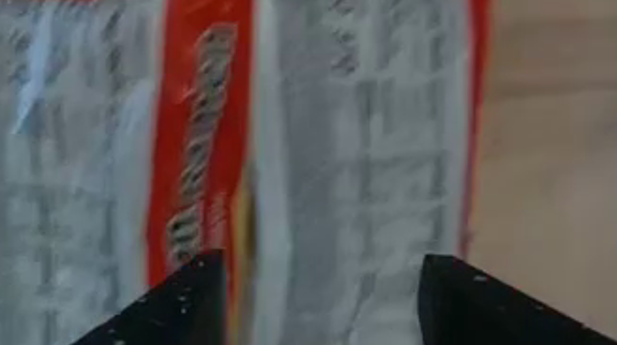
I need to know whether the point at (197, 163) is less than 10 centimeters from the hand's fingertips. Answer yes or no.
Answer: Yes.
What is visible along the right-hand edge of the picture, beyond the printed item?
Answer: A light brown, wood-like surface
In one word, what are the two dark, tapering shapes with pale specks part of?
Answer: Gripper
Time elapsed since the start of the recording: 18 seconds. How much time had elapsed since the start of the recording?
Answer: The elapsed time was 18 seconds.
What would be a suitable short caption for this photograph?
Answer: Blurred close-up of printed packaging
